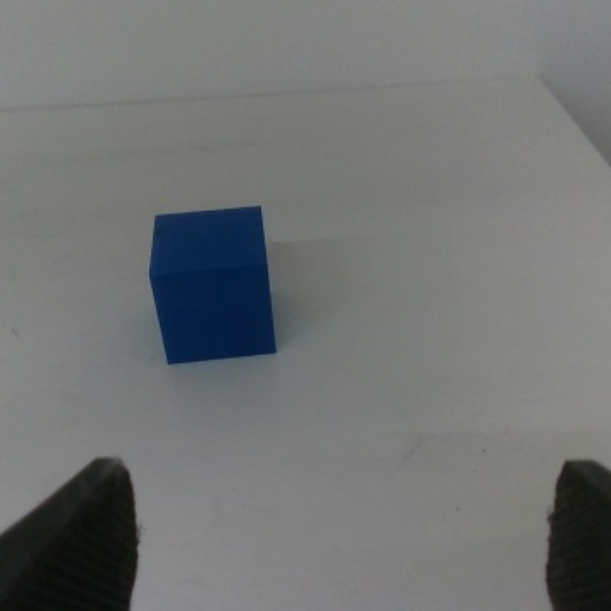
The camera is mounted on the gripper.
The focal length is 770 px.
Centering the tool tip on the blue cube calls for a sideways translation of 4.7 centimetres left.
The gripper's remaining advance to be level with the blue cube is 21.4 centimetres.
